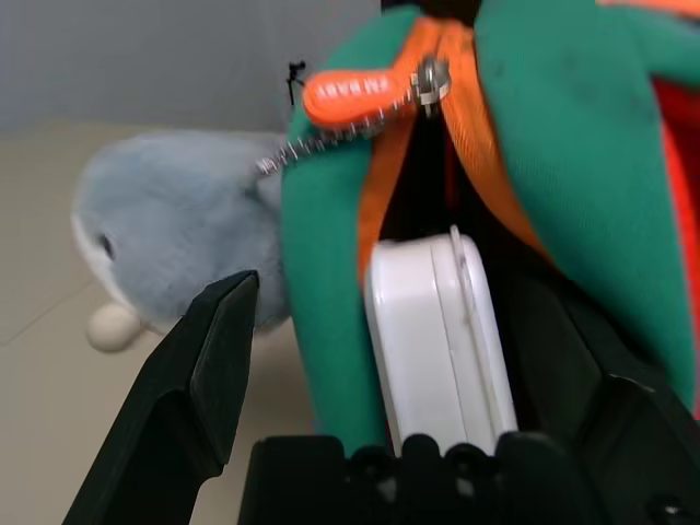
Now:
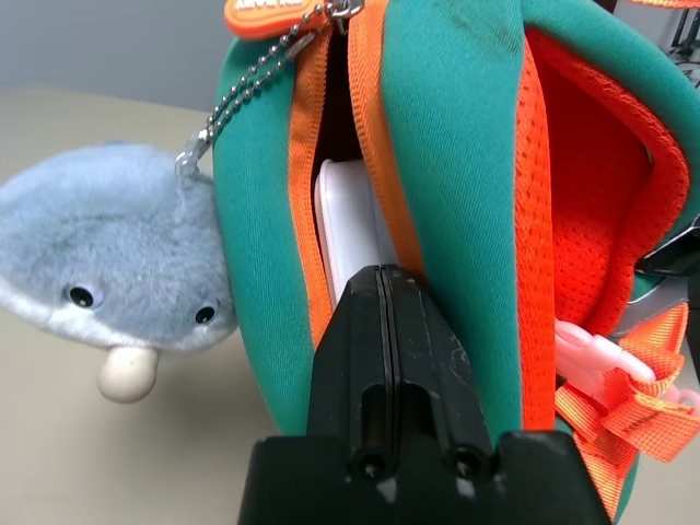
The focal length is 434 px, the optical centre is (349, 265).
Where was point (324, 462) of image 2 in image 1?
on the gripper
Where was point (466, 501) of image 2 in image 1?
on the gripper
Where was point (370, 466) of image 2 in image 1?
on the gripper
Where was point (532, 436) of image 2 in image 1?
on the gripper
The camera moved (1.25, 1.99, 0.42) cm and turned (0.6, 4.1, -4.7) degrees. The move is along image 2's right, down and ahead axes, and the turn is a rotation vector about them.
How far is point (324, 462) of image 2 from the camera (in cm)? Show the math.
In image 1: it moves with the camera, so can't triangulate
Depth ≈ 6.1 cm
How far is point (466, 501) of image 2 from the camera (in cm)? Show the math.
In image 1: it moves with the camera, so can't triangulate
Depth ≈ 5.4 cm
